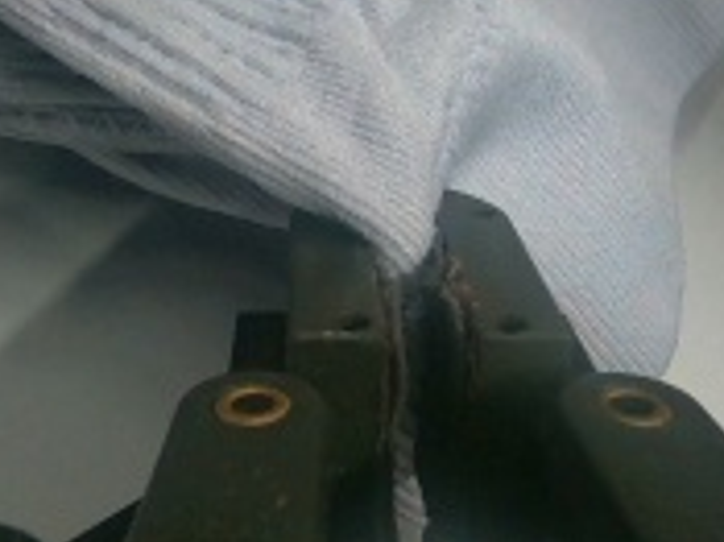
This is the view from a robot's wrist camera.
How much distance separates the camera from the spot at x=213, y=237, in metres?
The depth is 0.15 m.
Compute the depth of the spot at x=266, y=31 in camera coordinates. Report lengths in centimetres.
Looks like 10 cm.
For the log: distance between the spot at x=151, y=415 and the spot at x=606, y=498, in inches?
I get 3 in.
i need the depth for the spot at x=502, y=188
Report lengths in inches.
About 5 in from the camera.
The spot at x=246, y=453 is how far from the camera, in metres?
Roughly 0.07 m from the viewpoint.
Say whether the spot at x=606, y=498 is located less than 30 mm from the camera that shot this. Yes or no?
no
